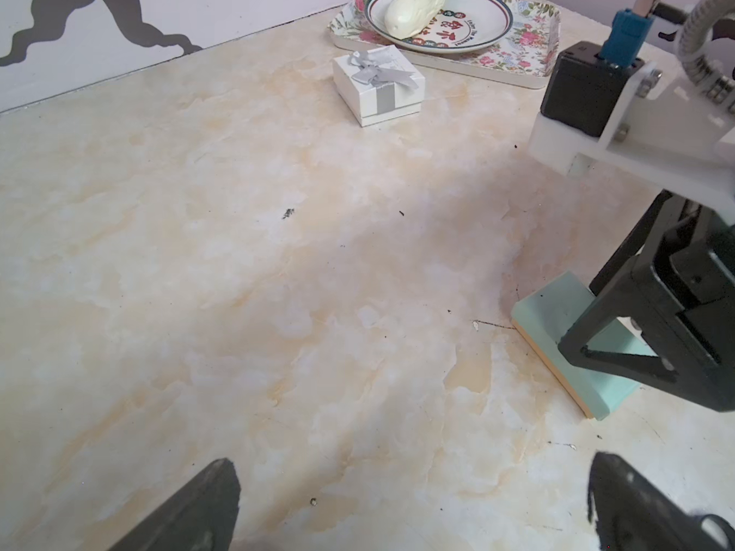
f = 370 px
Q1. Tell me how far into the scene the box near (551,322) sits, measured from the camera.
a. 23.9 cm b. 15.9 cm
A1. a.

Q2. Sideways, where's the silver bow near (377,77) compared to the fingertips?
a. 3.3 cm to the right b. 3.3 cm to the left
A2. b.

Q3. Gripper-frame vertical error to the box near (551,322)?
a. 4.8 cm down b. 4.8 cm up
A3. a.

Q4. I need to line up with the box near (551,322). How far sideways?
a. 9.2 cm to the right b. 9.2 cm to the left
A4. a.

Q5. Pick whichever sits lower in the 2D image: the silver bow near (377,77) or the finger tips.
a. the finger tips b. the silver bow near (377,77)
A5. a.

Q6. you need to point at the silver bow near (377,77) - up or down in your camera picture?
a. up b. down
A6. a.

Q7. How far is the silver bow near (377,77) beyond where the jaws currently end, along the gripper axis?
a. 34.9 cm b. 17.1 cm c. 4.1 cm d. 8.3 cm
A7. a.

